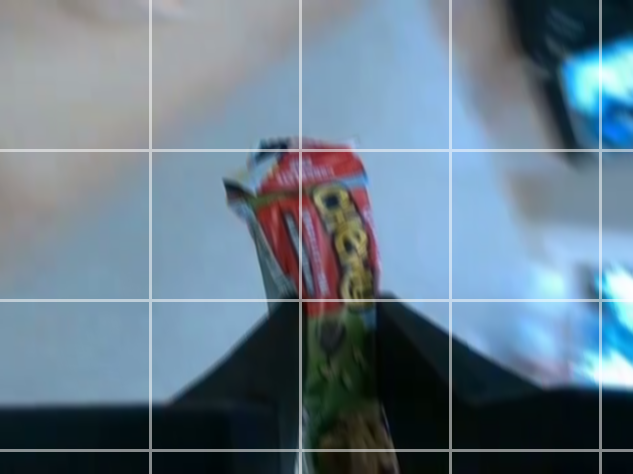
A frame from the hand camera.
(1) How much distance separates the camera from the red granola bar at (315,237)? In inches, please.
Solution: 3.7
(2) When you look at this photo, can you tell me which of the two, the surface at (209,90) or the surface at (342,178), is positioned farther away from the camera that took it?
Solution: surface at (209,90)
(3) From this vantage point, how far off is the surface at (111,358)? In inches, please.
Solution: 6.1
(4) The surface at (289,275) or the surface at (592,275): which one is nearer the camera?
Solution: surface at (289,275)
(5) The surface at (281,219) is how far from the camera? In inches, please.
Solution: 3.8
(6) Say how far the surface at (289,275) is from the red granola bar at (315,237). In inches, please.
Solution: 0.4
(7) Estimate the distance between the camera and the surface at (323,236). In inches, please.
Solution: 3.7
